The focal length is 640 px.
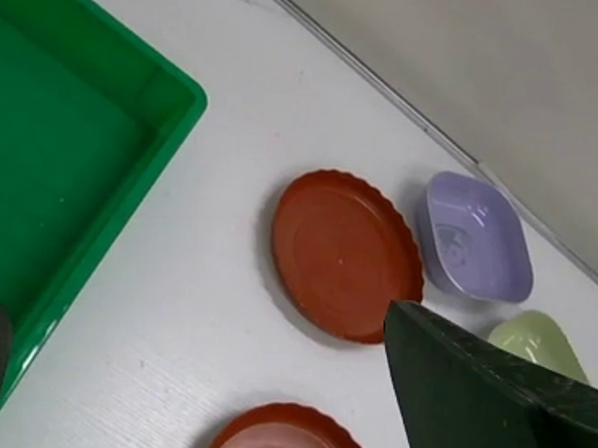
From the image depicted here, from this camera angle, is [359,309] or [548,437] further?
[359,309]

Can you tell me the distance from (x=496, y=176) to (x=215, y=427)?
0.51 metres

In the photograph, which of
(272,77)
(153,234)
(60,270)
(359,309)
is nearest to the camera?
(60,270)

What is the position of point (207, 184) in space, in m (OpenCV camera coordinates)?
(-0.081, -0.035, 0.554)

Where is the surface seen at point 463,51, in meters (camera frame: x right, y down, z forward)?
(0.176, -0.187, 0.722)

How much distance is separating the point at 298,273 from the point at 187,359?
138 mm

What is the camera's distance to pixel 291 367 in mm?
529

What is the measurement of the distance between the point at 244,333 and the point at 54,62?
0.28 m

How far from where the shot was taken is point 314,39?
28.35 inches

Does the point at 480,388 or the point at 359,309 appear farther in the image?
the point at 359,309

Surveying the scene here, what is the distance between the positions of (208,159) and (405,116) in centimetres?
28.6

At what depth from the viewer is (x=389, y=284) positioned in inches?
24.77

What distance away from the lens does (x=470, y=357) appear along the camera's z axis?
0.11m

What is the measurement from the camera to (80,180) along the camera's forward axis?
0.48m

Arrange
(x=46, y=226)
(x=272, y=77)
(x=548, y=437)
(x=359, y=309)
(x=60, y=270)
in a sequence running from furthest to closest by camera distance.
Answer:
(x=272, y=77) > (x=359, y=309) > (x=46, y=226) > (x=60, y=270) > (x=548, y=437)

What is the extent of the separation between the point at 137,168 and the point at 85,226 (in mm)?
63

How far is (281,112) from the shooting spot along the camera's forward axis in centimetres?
64.4

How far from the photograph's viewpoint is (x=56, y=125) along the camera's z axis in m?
0.49

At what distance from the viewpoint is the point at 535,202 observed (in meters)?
0.83

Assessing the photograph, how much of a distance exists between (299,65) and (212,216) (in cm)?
22.9

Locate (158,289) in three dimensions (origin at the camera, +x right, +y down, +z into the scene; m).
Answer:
(-0.110, 0.051, 0.486)

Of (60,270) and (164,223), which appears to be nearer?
(60,270)

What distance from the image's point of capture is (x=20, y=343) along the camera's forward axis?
0.36 m
